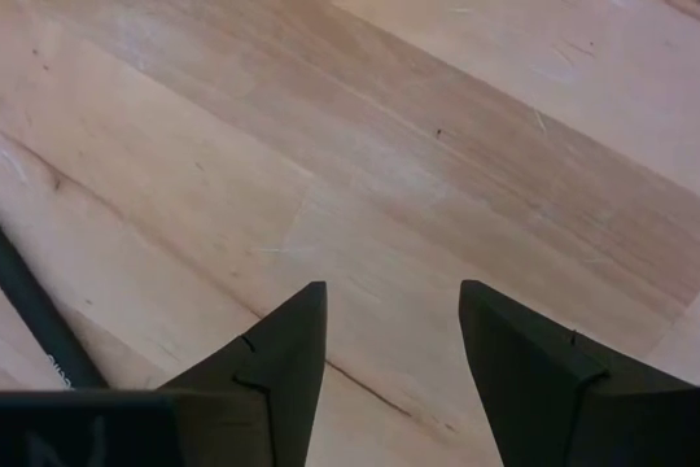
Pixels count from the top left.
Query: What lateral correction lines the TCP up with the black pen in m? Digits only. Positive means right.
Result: -0.131
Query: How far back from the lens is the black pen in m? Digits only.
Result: 0.151
